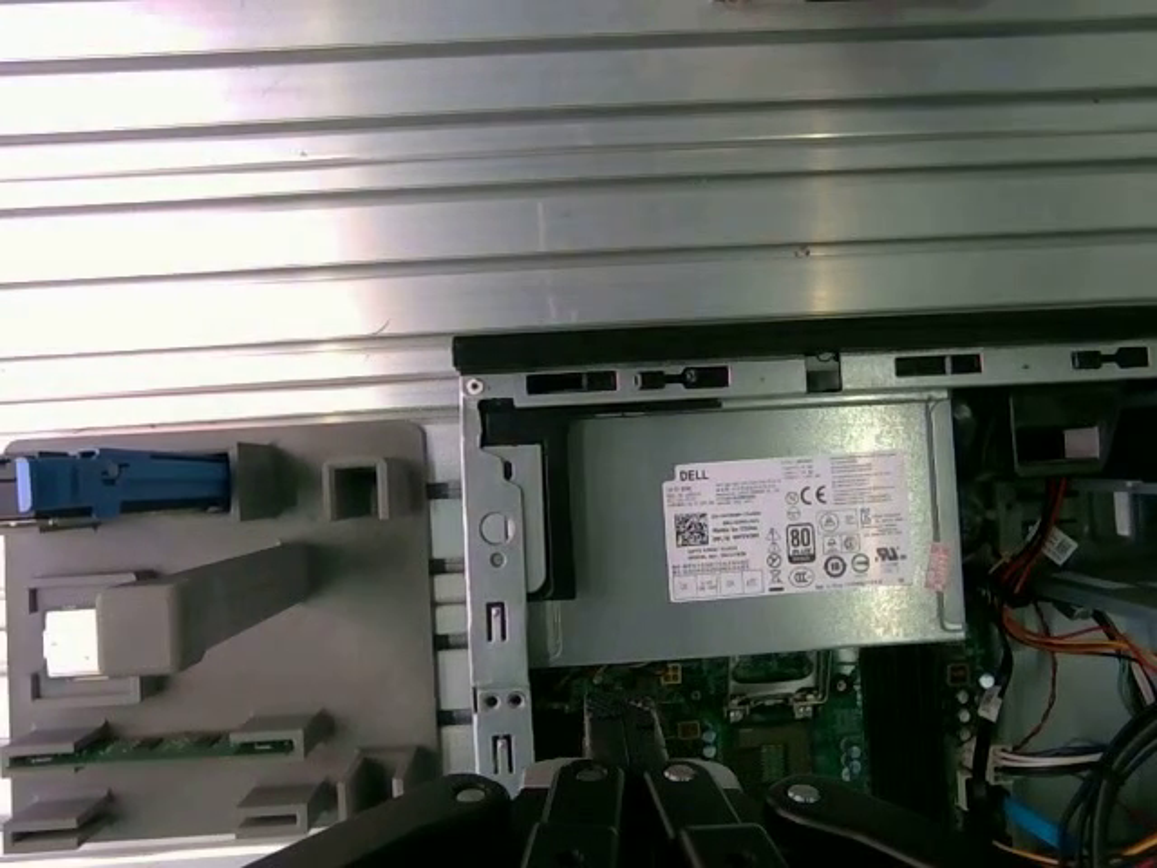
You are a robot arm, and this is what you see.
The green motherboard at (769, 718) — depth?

358 mm.

